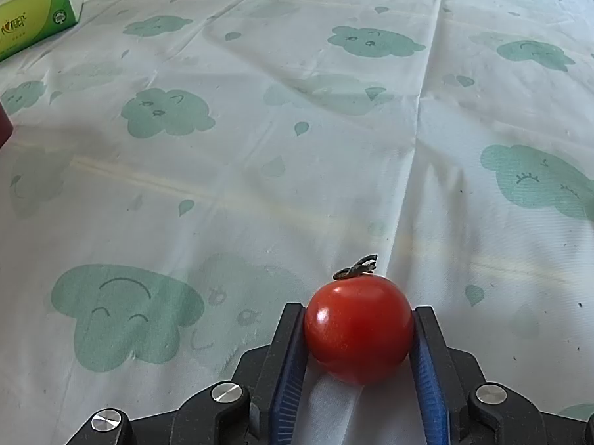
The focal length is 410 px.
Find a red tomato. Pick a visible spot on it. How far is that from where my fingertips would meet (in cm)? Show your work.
Where the fingertips would meet: pixel (359, 323), depth ≈ 12.9 cm
Red tomato: pixel (359, 319), depth ≈ 10.2 cm
Ahead = object depth - fingertip depth = 10.2 - 12.9 = -2.7 cm
Right of the fingertips ≈ 0.0 cm
Down from the fingertips ≈ -0.9 cm
Total distance = sqrt(ahead^2 + right^2 + down^2) = sqrt((-2.7)^2 + 0.0^2 + (-0.9)^2) = 2.8 cm
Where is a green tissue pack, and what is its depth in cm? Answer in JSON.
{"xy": [31, 23], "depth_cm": 27.6}
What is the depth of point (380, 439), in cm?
10.5
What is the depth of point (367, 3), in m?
0.302
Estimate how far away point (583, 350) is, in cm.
12.1
